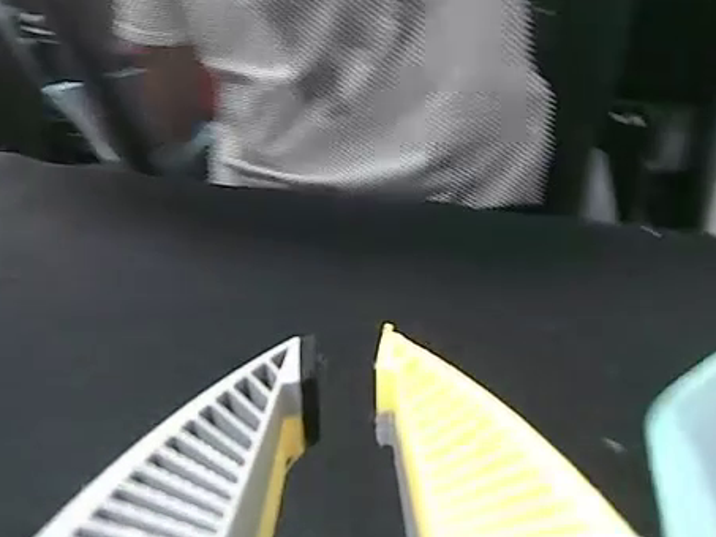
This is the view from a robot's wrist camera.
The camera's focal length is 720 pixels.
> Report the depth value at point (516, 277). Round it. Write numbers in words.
forty-two centimetres
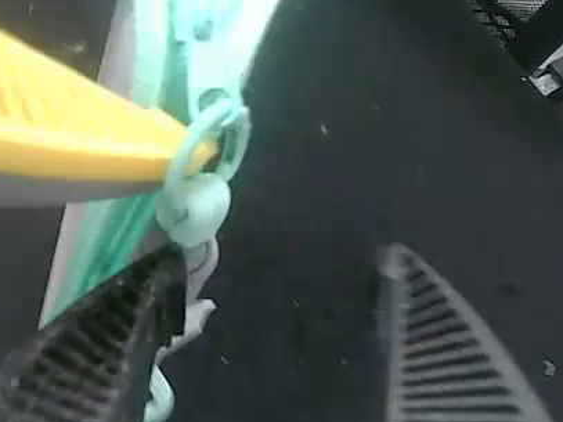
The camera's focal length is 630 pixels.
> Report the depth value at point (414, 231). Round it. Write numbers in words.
thirty-nine centimetres
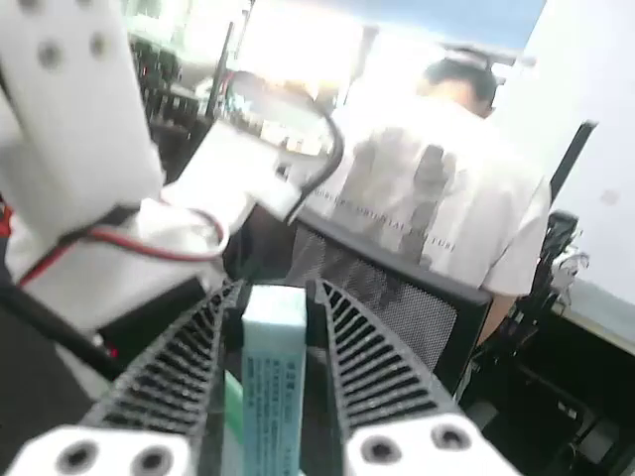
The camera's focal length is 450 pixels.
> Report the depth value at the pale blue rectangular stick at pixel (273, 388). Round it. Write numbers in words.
twelve centimetres
